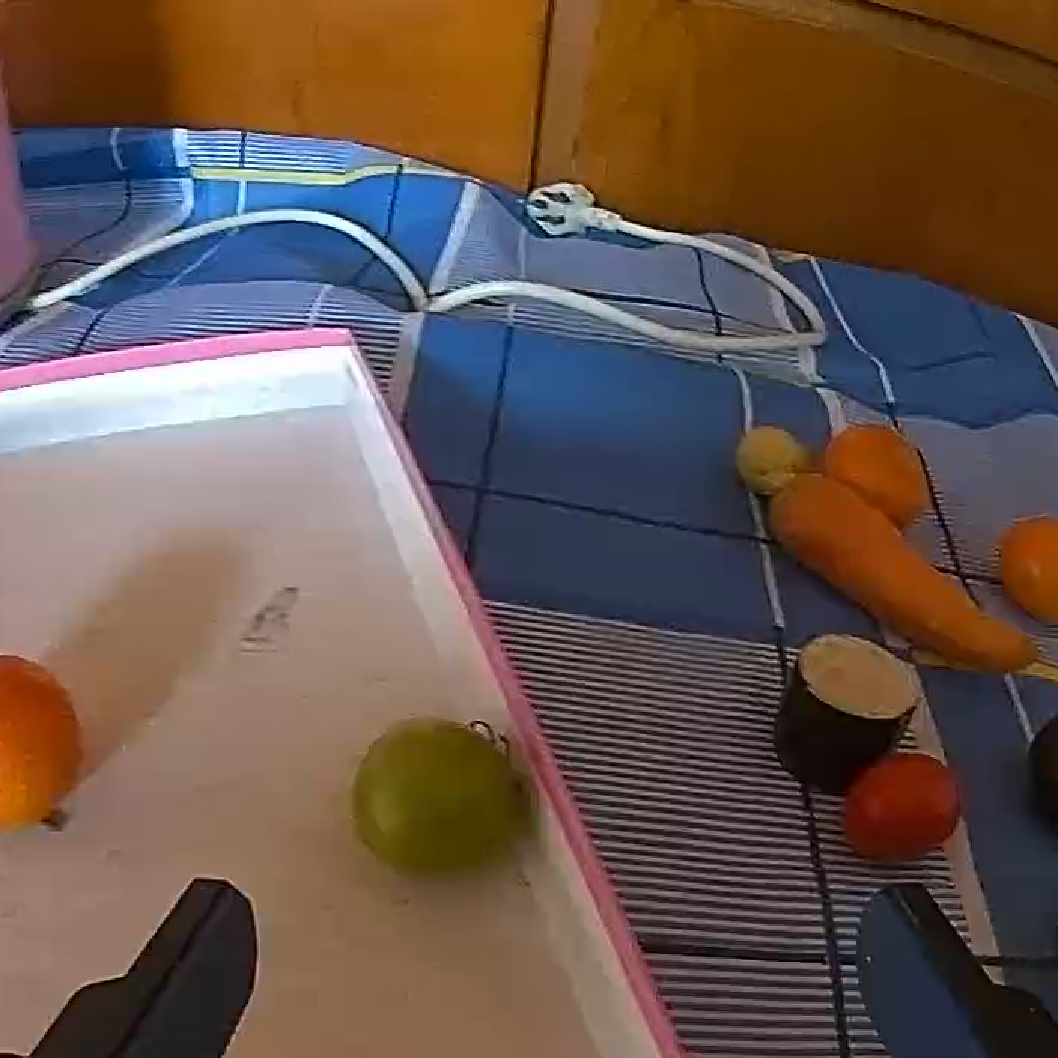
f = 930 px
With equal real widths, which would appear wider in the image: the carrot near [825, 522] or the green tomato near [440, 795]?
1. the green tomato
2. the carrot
1. the green tomato
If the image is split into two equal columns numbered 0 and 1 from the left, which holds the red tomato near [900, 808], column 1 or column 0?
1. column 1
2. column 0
1. column 1
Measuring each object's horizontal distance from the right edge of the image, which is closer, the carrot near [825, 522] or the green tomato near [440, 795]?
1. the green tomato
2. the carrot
2. the carrot
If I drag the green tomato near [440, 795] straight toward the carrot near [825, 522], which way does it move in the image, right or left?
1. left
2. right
2. right
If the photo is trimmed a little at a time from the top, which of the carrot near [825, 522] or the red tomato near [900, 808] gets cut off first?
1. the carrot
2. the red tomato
1. the carrot
